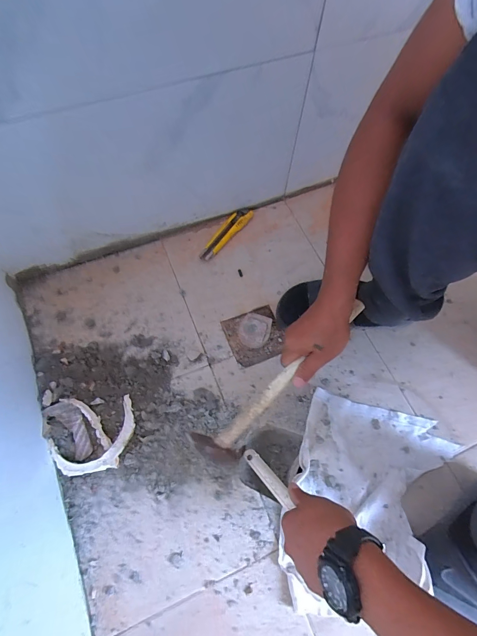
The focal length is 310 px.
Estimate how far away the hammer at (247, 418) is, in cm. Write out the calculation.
Edges: (194, 444), (364, 306)
Physical size parallel to the image plane ≈ 32.0 cm
Size in the image = √((364 − 194)² + (444 − 306)²) = 219 px
Distance = focal length × physical size / size in the image = 310 × 32.0 / 219 = 45.3 cm
